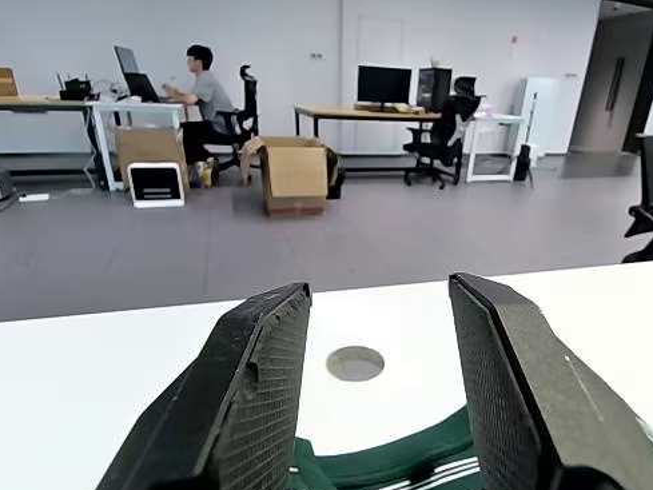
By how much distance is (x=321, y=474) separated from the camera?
0.829 ft

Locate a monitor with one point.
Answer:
(385, 82)

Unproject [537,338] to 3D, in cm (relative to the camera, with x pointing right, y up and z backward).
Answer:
(3.4, -1.5, -6.2)

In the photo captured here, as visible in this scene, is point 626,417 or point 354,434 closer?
point 626,417

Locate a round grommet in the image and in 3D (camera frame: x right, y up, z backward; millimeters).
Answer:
[353, 362], at (26, -112, -374)

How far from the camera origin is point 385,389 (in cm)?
34.1

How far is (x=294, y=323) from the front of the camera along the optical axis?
0.086m

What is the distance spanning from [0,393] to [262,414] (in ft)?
1.224

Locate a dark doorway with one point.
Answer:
(625, 79)

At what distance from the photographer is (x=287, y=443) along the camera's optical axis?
7.6 centimetres

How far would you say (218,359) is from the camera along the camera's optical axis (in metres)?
0.064

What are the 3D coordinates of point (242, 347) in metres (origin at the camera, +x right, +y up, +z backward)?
(-0.014, -0.017, -0.065)

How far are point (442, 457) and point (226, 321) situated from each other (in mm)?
255

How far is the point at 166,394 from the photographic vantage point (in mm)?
60

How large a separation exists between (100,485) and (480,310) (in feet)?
0.211

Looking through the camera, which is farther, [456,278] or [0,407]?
[0,407]

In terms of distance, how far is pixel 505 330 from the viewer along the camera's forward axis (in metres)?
0.064

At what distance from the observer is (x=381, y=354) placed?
38.5cm

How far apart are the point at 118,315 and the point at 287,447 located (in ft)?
1.359

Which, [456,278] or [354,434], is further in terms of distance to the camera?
[354,434]
